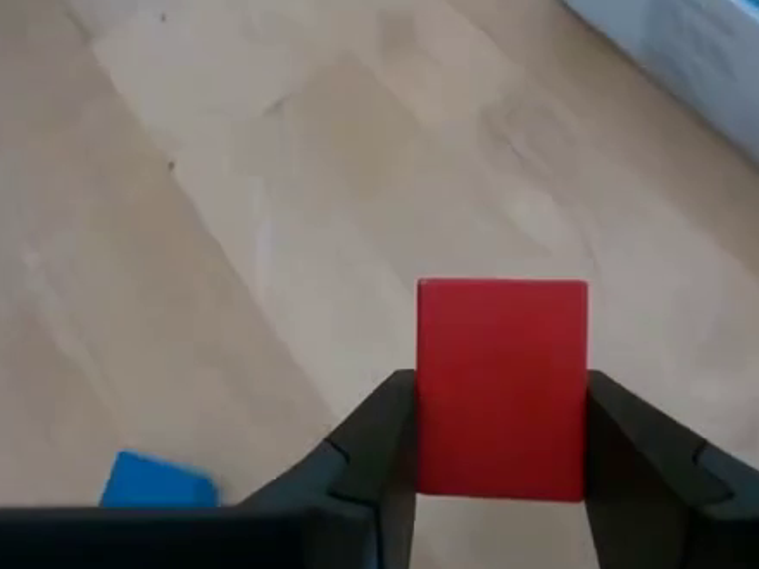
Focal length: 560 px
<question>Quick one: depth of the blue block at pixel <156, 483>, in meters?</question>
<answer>0.176 meters</answer>
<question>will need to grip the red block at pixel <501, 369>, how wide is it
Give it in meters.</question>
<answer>0.029 meters</answer>
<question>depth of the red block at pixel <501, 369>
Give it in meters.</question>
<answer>0.096 meters</answer>
